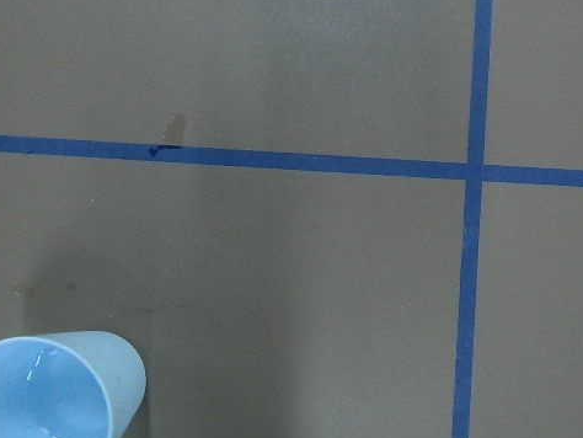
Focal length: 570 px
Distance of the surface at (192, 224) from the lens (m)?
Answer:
Roughly 0.341 meters from the viewpoint.
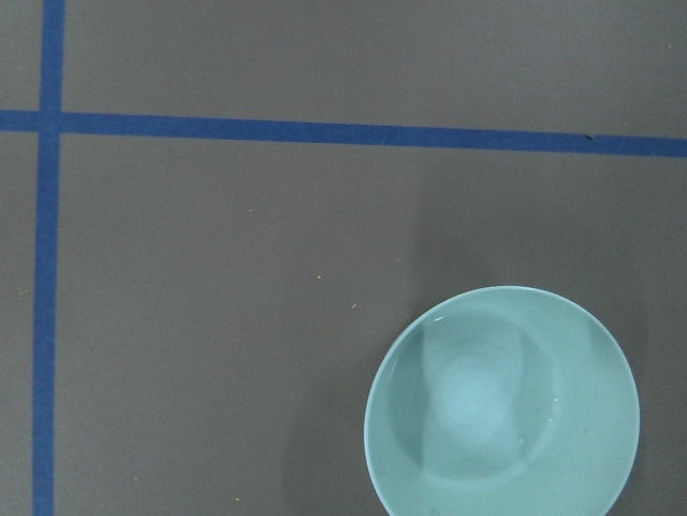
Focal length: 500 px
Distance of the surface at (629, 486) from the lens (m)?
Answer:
Roughly 0.270 meters from the viewpoint.
